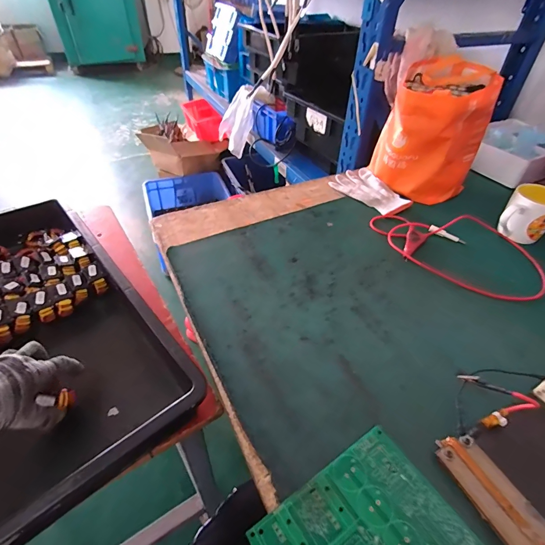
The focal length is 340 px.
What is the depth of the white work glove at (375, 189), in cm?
78.4
